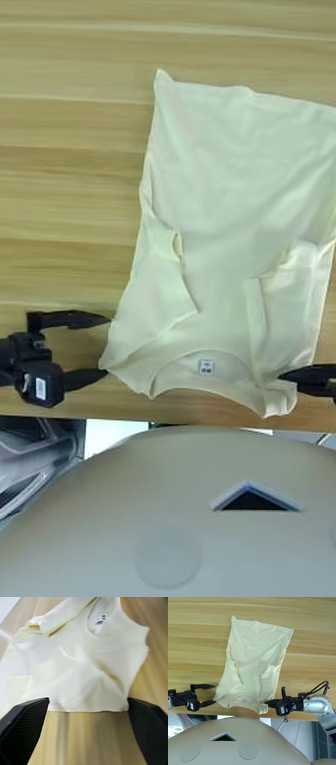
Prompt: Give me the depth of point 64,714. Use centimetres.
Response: 12.9 cm

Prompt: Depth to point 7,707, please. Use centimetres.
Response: 20.3 cm

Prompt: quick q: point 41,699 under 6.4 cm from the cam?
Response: No

